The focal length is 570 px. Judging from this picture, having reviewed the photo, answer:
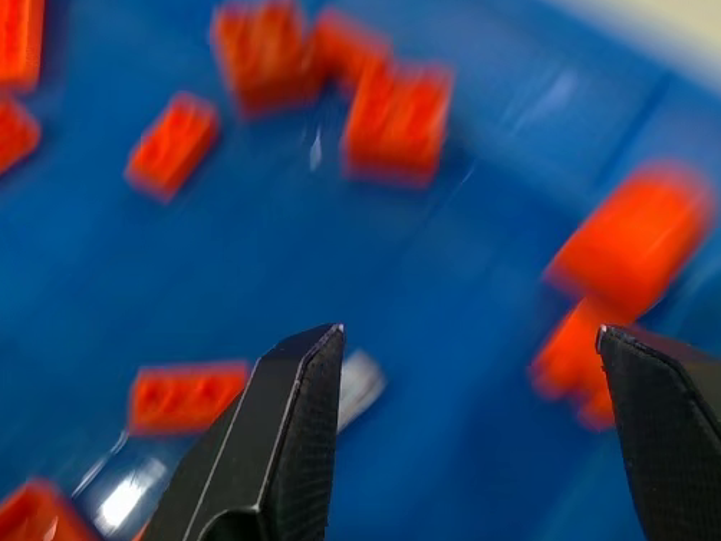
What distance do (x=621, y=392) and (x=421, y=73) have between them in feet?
0.53

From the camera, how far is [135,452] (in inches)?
6.35

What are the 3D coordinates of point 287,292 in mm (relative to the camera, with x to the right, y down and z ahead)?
(-23, 7, 185)

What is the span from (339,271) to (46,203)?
0.10 m

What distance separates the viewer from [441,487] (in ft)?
0.51

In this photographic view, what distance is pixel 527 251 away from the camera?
19.3 cm

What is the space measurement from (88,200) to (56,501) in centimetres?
9.9

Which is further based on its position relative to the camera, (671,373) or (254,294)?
(254,294)

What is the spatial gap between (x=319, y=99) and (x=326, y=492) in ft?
0.55

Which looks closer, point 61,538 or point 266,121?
point 61,538

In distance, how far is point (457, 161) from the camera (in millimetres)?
207

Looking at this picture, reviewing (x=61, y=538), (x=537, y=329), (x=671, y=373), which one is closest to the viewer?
(x=671, y=373)

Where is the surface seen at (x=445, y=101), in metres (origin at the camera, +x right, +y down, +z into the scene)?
(0.030, -0.059, 0.200)

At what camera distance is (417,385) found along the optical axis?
0.17m

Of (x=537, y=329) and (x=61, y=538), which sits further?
(x=537, y=329)

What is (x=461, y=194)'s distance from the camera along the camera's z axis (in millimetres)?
202

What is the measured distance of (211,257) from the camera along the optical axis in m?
0.19

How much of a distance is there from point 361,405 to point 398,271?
4.7 cm

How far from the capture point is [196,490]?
0.06 metres

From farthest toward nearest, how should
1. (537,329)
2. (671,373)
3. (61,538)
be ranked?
(537,329), (61,538), (671,373)

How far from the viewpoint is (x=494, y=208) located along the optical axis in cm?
20.0

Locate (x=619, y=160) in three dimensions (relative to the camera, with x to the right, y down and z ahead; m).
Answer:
(0.092, -0.039, 0.198)

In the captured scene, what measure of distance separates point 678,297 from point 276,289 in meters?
0.13
